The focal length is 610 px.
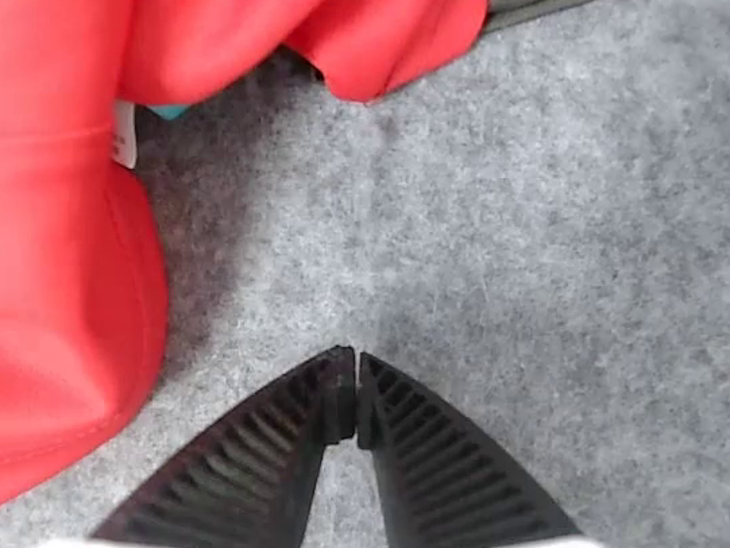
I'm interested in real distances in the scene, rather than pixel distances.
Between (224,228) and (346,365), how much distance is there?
1.85 inches

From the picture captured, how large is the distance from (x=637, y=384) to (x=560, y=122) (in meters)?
0.06

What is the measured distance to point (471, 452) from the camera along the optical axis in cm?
9.6

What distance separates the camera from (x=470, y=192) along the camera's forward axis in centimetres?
13.9

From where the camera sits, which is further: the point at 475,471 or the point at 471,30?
the point at 471,30

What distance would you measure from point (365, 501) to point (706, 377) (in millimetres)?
79

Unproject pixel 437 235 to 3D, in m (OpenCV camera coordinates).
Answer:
(0.017, -0.009, 0.139)

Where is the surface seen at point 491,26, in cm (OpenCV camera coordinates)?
(3.0, -5.8, 14.1)

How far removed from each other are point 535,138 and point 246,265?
0.242 feet

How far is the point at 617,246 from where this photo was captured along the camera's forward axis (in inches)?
5.27

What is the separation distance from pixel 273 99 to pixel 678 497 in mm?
128

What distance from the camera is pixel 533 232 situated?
0.448ft

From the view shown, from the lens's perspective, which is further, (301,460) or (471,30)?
(471,30)

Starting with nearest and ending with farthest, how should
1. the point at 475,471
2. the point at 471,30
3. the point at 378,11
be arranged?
1. the point at 475,471
2. the point at 378,11
3. the point at 471,30

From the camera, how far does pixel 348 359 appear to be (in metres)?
0.13

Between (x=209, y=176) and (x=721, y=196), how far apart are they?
118mm

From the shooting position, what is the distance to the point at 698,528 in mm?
126

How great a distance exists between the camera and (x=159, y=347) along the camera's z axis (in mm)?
139

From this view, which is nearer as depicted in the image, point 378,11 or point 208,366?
point 378,11

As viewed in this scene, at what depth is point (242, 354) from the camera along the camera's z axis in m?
0.14

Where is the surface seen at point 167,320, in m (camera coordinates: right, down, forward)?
(-0.046, 0.011, 0.146)

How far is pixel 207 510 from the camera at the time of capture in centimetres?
8.4

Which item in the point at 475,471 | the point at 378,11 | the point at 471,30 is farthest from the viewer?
the point at 471,30
